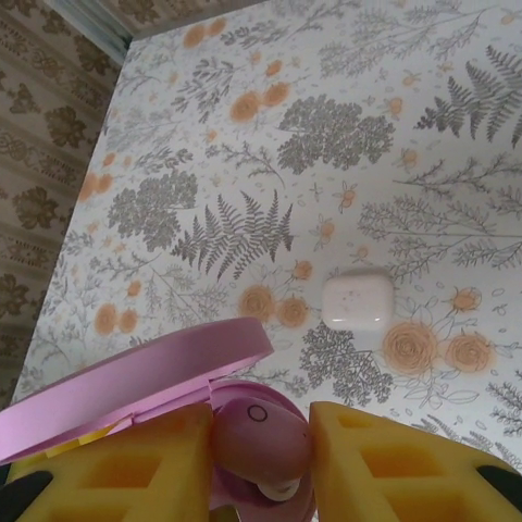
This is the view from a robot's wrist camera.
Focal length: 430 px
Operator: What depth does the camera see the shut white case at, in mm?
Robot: 336 millimeters.
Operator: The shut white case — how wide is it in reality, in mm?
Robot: 56 millimeters.
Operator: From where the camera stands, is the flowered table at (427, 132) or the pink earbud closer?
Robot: The pink earbud.
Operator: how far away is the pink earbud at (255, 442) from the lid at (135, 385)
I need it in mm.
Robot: 28 millimeters.
